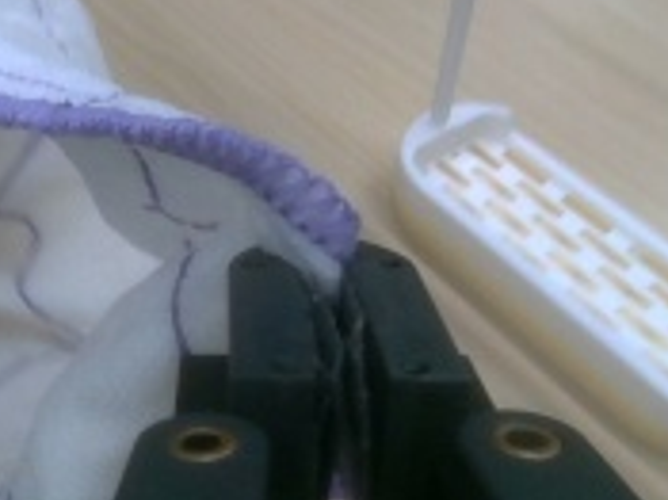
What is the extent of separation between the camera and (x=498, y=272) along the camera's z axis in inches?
11.85

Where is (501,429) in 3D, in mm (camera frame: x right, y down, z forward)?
(14, 15, 72)

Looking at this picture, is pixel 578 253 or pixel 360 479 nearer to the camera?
pixel 360 479

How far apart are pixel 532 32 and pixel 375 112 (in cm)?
10.7

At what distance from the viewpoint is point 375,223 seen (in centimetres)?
33.3

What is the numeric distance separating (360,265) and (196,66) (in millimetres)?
310

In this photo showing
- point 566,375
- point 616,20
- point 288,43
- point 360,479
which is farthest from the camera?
point 616,20

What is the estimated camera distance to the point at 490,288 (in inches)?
12.08

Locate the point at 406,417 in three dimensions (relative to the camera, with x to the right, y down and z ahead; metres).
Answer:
(0.006, 0.015, 0.076)

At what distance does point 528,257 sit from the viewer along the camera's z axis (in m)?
0.299

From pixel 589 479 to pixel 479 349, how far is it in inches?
9.21

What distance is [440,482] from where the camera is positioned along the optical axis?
0.247ft

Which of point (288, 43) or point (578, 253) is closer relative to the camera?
point (578, 253)

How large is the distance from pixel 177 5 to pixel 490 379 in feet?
0.820

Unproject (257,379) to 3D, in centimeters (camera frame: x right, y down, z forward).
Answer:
(-0.7, 1.2, 7.4)

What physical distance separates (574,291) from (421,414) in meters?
0.241

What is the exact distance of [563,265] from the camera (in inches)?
12.29

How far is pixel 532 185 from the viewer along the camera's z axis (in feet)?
1.111

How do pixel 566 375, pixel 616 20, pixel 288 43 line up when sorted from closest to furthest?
1. pixel 566 375
2. pixel 288 43
3. pixel 616 20

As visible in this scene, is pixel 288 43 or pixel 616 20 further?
pixel 616 20

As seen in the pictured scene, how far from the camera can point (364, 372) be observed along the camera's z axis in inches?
3.29

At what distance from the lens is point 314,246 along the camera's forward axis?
9.9 centimetres

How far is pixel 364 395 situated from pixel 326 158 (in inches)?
10.97
